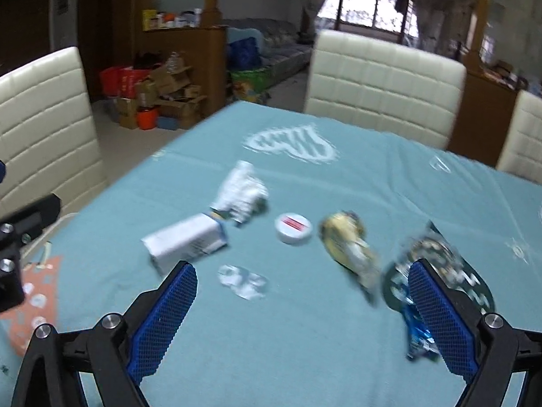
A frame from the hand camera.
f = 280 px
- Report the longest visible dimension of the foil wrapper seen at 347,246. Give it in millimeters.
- 84 millimeters
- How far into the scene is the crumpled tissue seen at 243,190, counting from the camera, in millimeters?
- 321 millimeters
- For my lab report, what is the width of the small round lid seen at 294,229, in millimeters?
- 41 millimeters
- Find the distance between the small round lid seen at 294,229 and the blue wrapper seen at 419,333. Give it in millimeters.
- 171 millimeters
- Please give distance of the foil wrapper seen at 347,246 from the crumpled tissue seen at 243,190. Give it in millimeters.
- 141 millimeters
